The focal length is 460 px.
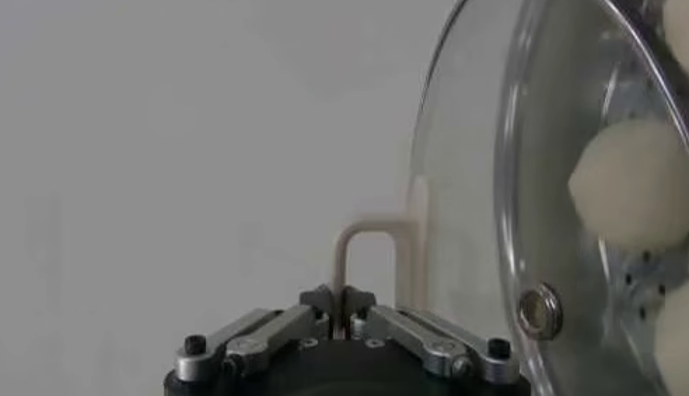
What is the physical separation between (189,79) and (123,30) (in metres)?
0.101

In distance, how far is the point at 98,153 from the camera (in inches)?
21.23

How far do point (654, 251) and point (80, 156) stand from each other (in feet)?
1.872

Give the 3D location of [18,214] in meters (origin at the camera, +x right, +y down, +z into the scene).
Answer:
(-0.406, 0.021, 0.541)

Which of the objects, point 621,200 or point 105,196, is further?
point 105,196

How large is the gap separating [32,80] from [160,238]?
25.0 centimetres

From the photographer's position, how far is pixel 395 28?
1.831ft

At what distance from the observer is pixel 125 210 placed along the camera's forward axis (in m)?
0.543

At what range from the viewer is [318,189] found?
55.3cm

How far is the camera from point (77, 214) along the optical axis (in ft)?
1.778

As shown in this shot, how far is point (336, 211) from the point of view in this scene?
1.824ft

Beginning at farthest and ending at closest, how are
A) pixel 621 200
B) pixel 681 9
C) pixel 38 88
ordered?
pixel 38 88 > pixel 621 200 > pixel 681 9

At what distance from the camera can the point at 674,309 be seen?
0.219 metres

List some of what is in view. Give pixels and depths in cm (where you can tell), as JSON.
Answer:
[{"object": "baozi", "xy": [636, 184], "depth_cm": 25.4}, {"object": "lid", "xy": [475, 165]}]

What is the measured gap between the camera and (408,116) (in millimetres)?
562

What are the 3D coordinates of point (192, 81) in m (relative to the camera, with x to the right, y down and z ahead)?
(-0.183, -0.140, 0.539)

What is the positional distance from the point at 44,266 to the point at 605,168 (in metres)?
0.597
